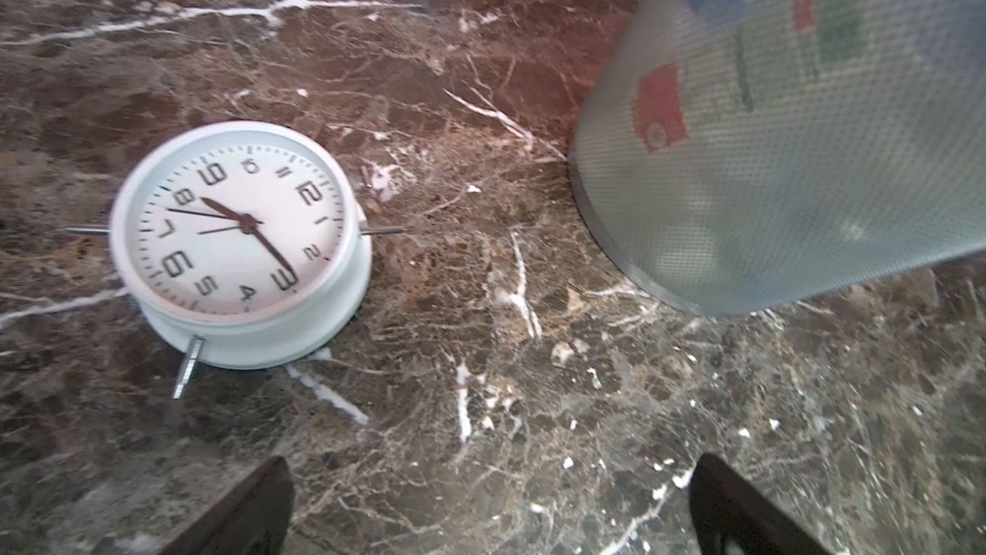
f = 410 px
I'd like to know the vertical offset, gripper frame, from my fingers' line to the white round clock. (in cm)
Up by 0.4 cm.
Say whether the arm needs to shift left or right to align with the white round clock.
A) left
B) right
A) left
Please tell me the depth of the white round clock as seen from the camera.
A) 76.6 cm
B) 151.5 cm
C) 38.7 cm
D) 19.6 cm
D) 19.6 cm
